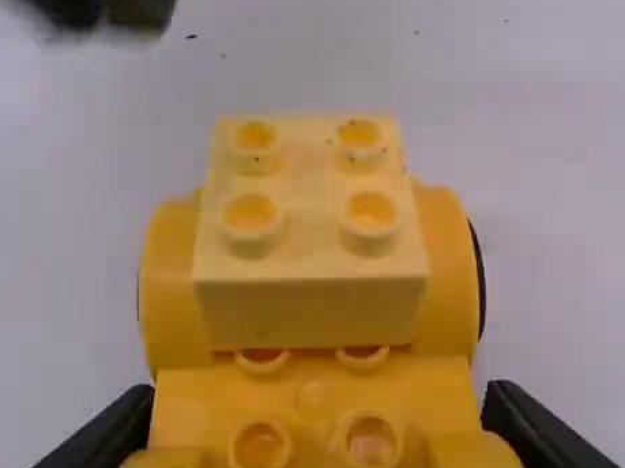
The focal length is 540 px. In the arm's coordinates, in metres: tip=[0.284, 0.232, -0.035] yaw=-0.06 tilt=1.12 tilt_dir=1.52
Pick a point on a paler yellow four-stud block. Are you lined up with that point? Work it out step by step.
Paler yellow four-stud block: pixel (308, 255)
Spot straight below the gripper: (329, 414)
Gap right in the image ≈ -0.003 m
Gap up in the image ≈ 0.012 m
Image right, in the arm's axes = (cos(yaw), sin(yaw)) = (cos(-0.06), sin(-0.06)) = (0.998, -0.060)
Image up, in the arm's axes = (-sin(yaw), cos(yaw)) = (0.060, 0.998)
Move = gap right × image right + gap up × image up = -0.003 × (0.998, -0.060) + 0.012 × (0.060, 0.998) = (-0.002, 0.012) m
Goal = tip + move = (0.284, 0.232) + (-0.002, 0.012) = (0.282, 0.244) m
Length of the move = √((-0.002)² + 0.012²) = 0.012 m
Lined up (within 0.02 m)? 0.012 < 0.02, so yes
